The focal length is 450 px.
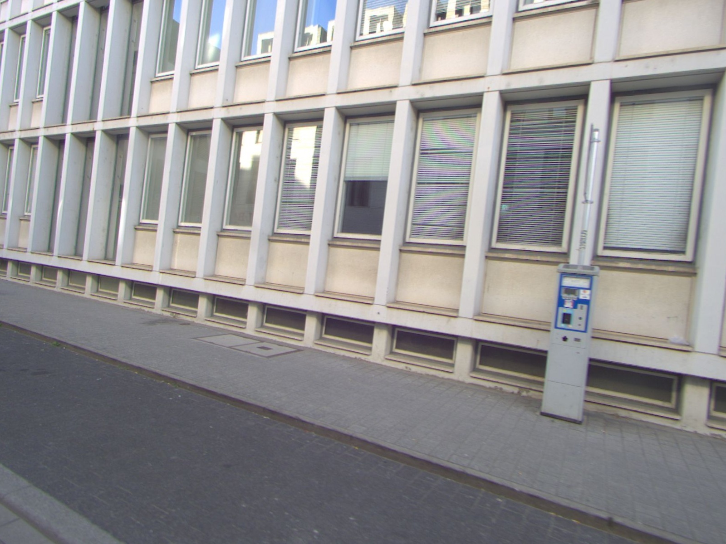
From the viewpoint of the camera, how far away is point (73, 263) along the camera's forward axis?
10.6 m

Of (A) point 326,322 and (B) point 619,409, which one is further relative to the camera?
(A) point 326,322

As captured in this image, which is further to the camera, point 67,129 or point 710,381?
point 67,129

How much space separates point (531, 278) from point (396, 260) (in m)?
1.92

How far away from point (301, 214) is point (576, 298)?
473cm

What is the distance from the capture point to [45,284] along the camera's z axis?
37.3 ft

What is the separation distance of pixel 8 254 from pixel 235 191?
318 inches

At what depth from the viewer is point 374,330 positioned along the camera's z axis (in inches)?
278

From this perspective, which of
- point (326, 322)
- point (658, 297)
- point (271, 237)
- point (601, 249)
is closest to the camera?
point (658, 297)

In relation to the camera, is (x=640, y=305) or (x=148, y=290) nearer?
(x=640, y=305)

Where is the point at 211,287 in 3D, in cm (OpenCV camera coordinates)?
(-289, 29, 841)

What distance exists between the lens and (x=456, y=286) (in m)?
6.48

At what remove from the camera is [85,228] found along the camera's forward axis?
10.3 metres

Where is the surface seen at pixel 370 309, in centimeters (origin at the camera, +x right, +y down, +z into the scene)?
(12, 55, 683)

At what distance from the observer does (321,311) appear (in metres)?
7.22

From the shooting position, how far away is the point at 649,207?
5.60 meters

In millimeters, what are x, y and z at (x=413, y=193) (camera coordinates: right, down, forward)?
(775, -1159, 6954)

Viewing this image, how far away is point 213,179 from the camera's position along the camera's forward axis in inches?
338

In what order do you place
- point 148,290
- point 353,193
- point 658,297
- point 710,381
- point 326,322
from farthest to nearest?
point 353,193 > point 148,290 > point 326,322 > point 658,297 > point 710,381

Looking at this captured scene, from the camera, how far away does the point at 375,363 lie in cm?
687

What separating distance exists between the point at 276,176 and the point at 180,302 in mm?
3343

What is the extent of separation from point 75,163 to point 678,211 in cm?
1253

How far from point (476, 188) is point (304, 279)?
3.22 m
